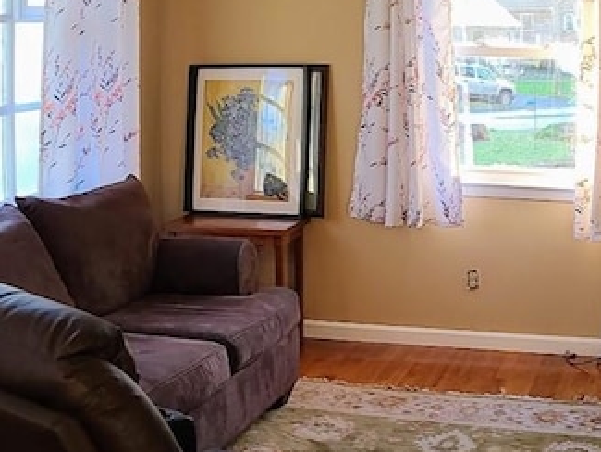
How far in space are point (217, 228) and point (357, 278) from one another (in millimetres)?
774

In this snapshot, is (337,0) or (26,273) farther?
(337,0)

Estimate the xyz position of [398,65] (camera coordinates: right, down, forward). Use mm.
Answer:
(439, -716, 5377)

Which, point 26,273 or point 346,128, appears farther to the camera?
point 346,128

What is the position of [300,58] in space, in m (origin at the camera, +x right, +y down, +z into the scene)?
(0.00, -0.79, 5.70)

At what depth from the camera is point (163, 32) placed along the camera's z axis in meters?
5.91

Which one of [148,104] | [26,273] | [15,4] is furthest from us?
[148,104]

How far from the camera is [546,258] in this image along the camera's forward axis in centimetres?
552

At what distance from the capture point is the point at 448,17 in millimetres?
5366

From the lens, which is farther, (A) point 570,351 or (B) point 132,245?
(A) point 570,351

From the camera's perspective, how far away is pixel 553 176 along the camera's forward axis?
554 cm

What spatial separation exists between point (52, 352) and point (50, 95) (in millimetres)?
2766

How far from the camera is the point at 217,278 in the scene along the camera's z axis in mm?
4652

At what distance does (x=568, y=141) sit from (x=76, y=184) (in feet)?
7.34

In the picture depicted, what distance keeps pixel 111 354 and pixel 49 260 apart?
197 centimetres

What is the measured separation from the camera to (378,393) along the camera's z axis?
493 cm

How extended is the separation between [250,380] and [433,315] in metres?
1.66

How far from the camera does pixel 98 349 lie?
7.16 ft

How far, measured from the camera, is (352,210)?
5.60m

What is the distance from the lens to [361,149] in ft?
18.2

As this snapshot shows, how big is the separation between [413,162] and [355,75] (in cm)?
52

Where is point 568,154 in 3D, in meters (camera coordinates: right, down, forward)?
(1.23, -0.33, 5.52)

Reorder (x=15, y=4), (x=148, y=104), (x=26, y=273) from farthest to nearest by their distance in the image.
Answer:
(x=148, y=104) → (x=15, y=4) → (x=26, y=273)
